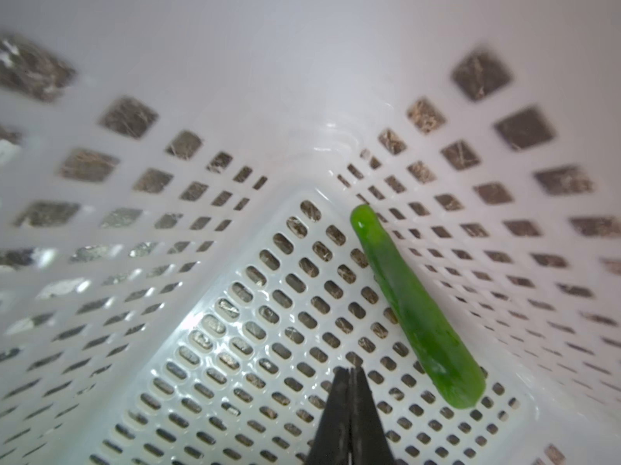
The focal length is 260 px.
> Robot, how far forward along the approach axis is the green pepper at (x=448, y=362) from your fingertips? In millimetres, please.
That'd be 21 mm.
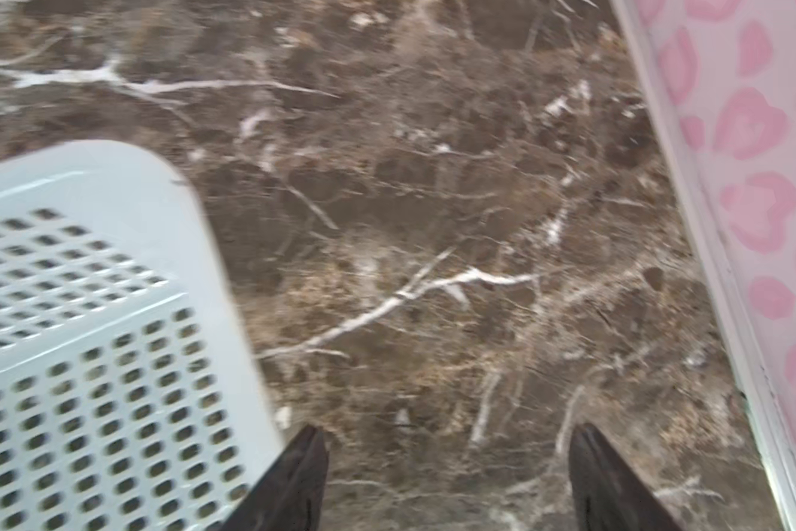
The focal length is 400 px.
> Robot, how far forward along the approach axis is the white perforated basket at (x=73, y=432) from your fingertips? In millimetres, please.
That'd be 80 mm.
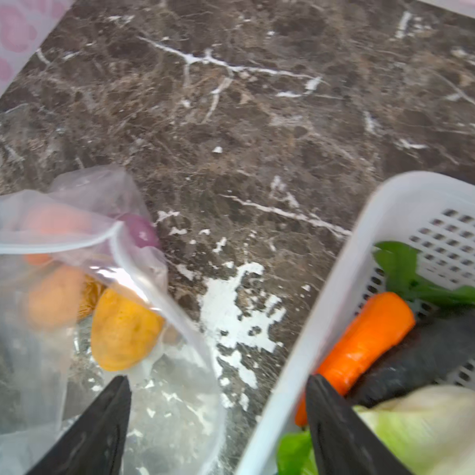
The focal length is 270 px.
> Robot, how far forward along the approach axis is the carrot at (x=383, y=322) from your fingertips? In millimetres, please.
That'd be 114 mm.
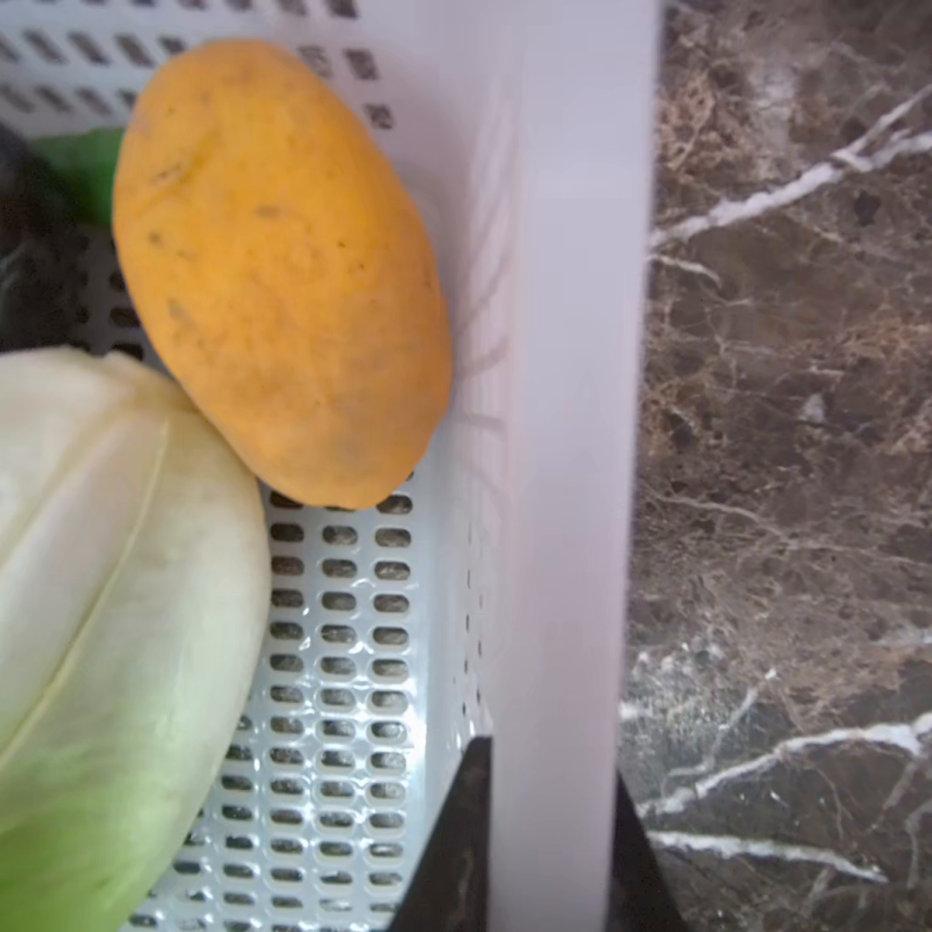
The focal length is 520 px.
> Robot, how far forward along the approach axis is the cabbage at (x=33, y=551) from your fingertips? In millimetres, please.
That'd be 6 mm.
